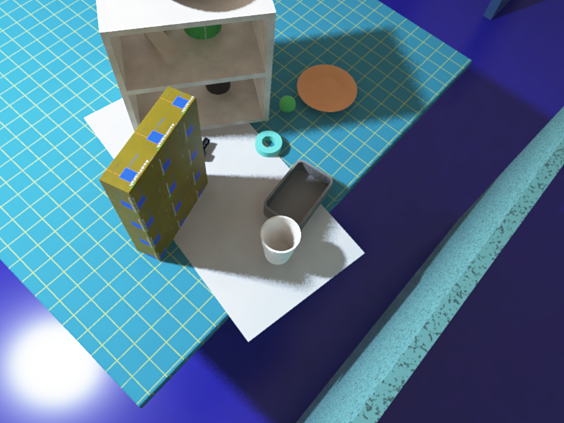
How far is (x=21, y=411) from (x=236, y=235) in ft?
3.147

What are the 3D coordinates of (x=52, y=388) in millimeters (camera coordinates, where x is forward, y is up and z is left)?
(1470, -536, 695)

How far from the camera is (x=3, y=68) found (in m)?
1.178

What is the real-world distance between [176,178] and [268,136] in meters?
0.308

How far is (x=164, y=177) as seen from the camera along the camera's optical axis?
2.726ft

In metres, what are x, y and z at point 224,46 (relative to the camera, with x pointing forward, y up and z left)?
(1.034, 0.353, 0.123)

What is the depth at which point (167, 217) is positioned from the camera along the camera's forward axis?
0.923 meters

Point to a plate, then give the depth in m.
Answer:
(327,87), 1.216 m

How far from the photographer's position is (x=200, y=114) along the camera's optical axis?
1.140 meters

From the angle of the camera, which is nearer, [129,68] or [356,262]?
[129,68]

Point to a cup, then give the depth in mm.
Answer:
(279,238), 1012 mm

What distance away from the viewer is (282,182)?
105.1cm

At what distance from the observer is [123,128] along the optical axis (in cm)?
112.2

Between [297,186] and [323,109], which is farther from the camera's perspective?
[323,109]

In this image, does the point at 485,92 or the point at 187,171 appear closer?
the point at 187,171

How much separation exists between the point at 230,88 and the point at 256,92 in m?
0.062

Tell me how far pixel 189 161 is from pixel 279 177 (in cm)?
25.0

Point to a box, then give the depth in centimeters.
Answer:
[159,173], 80.0 centimeters

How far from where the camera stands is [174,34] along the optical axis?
1040 mm

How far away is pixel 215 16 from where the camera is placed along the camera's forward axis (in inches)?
33.82
